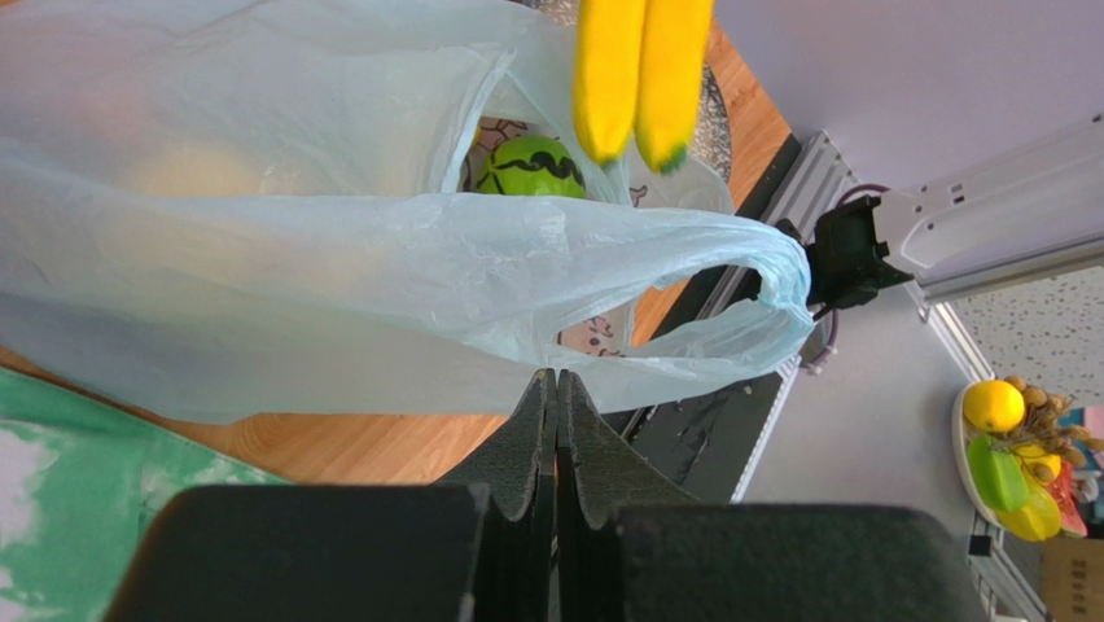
the green fruit seen at (994, 467) grip opening ... 2.3 in
the green fruit seen at (994, 467) z-depth ... 28.5 in
estimated depth of the orange-green fruit seen at (994, 408) ... 29.2 in
